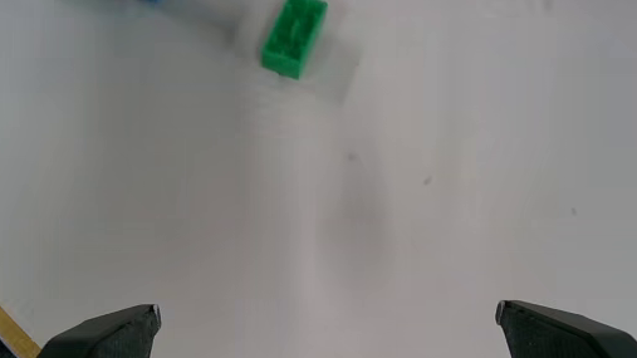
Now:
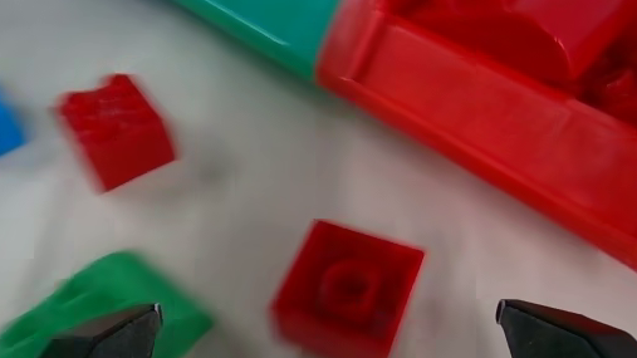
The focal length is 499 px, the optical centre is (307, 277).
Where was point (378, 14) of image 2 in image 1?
out of view
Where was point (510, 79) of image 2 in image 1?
out of view
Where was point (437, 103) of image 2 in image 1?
out of view
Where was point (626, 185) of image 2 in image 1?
out of view
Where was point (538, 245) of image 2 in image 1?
out of view
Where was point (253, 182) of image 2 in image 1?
out of view
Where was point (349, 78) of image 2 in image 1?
out of view
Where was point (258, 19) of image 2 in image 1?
out of view
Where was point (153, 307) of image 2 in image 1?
on the gripper
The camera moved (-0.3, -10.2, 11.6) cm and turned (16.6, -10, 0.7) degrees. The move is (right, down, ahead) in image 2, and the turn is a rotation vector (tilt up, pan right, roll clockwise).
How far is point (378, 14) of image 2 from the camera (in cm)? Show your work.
In image 1: out of view, so can't triangulate
Depth by eye ≈ 14.3 cm
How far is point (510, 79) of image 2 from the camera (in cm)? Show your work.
In image 1: out of view, so can't triangulate
Depth by eye ≈ 13.0 cm
